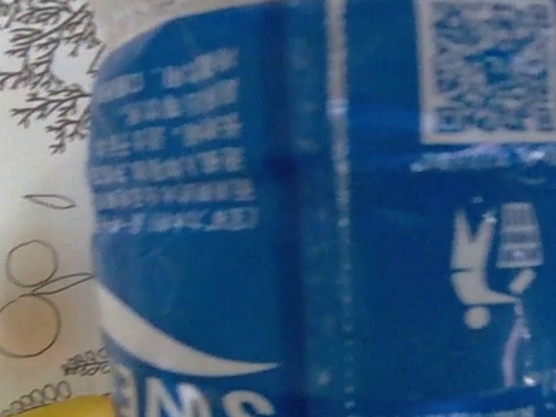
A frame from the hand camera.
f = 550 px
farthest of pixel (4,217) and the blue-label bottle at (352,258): Pixel (4,217)
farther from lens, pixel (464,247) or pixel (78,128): Pixel (78,128)
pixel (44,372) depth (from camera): 9.9 cm
